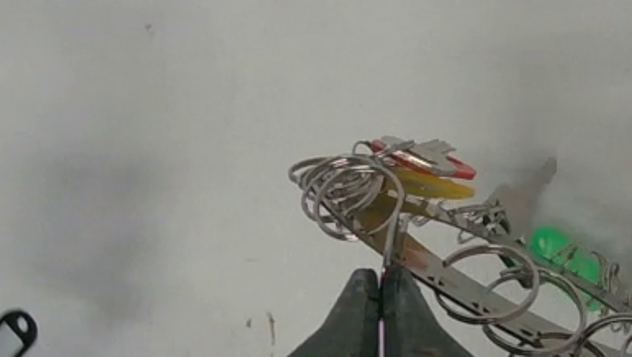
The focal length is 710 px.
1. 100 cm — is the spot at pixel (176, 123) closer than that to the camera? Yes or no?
Yes
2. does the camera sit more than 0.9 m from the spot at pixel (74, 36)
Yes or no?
No
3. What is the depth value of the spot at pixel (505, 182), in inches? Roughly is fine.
~13 in
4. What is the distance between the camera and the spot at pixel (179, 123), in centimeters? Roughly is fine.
~45 cm
